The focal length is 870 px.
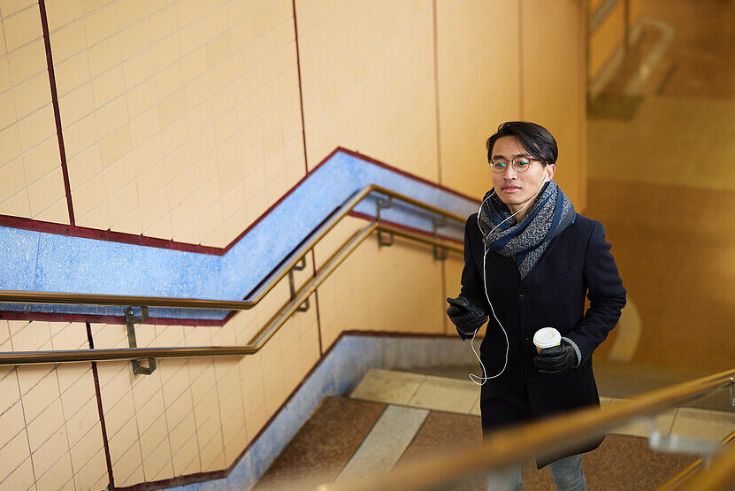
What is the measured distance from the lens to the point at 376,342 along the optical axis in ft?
18.1

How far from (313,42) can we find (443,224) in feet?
6.70

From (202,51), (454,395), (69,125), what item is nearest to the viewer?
(69,125)

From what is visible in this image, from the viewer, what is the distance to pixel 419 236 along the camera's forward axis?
5.89 metres

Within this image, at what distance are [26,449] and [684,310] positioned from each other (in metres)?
7.07

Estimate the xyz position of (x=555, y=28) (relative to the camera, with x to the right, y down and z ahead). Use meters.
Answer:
(1.79, -2.06, 8.29)

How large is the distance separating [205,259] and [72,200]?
32.6 inches

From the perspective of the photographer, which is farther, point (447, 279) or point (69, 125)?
point (447, 279)

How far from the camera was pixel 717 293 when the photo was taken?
28.8 ft

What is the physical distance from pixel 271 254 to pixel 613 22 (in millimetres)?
11348

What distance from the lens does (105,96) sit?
3183 millimetres

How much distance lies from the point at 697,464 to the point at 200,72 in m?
2.51

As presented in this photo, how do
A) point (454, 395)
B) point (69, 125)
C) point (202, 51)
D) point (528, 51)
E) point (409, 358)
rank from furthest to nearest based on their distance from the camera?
point (528, 51) → point (409, 358) → point (454, 395) → point (202, 51) → point (69, 125)

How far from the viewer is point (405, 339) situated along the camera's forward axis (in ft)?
19.5

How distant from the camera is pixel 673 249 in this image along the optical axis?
9.53 m

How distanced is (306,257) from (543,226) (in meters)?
2.22

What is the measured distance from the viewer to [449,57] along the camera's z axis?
6.06 metres

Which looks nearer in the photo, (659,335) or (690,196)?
(659,335)

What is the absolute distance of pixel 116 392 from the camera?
11.2 feet

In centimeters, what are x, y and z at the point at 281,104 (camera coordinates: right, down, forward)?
(-41, -67, 419)

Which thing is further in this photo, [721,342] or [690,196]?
[690,196]

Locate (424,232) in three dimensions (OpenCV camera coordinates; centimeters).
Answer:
(40, -9, 603)

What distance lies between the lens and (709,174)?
426 inches
